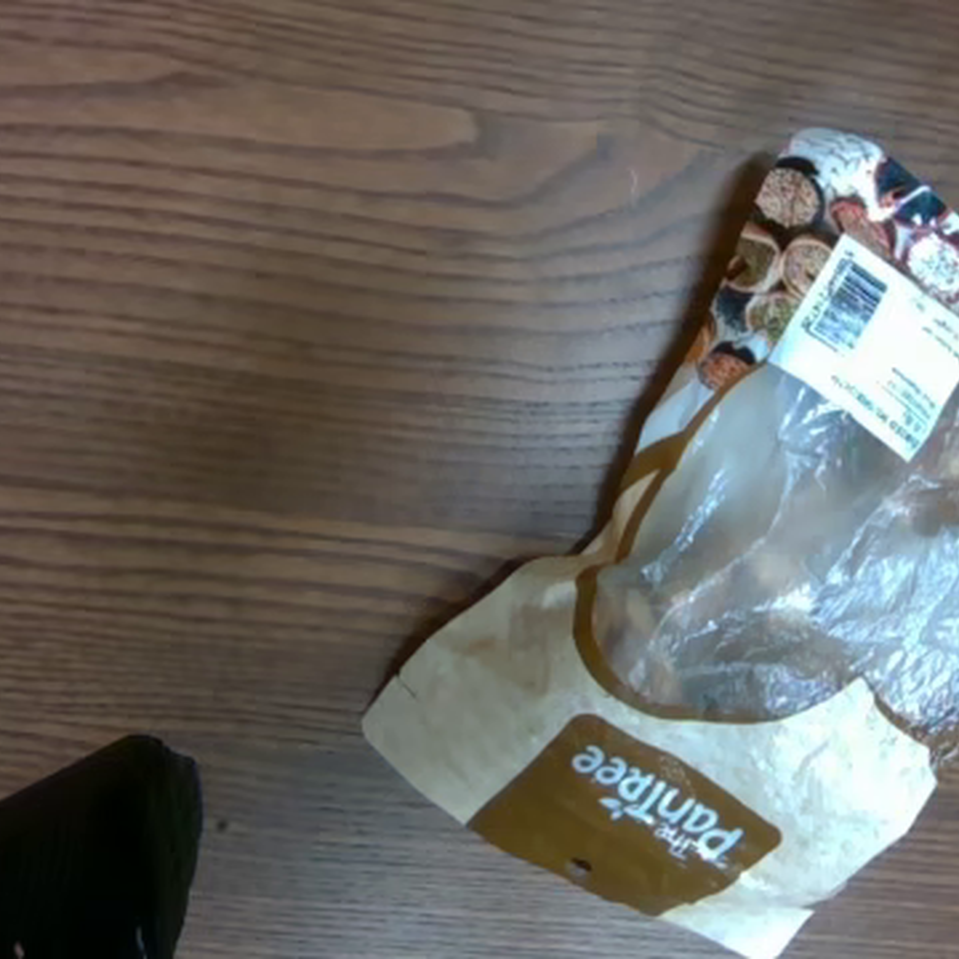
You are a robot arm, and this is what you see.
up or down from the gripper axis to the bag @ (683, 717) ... down
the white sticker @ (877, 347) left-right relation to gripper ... right
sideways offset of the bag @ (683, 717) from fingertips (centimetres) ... right: 2.2
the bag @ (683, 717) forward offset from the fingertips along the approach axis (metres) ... 0.102
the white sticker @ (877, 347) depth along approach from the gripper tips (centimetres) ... 13.9
